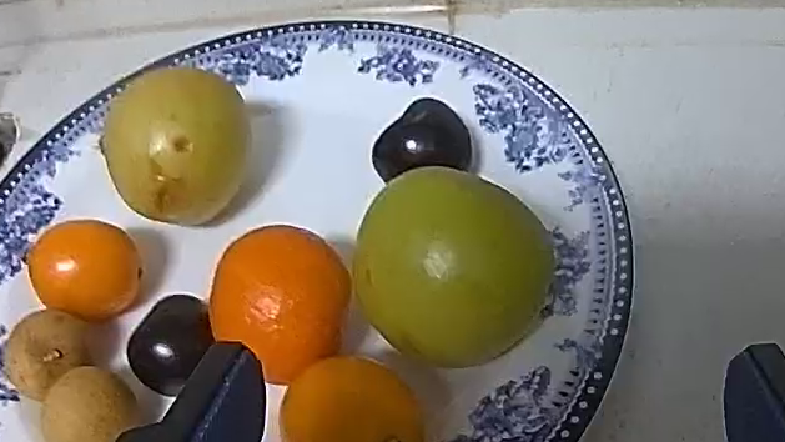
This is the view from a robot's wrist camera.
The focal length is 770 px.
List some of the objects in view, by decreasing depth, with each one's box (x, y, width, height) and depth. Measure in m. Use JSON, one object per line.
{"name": "dark purple fruit", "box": [372, 97, 101, 85], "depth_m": 0.225}
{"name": "yellow-green fruit", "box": [100, 67, 150, 158], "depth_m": 0.208}
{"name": "dark purple fruit", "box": [126, 295, 87, 100], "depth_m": 0.179}
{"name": "small brown longan", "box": [2, 308, 90, 93], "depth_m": 0.178}
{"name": "yellow-green fruit", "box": [352, 167, 202, 200], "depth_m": 0.169}

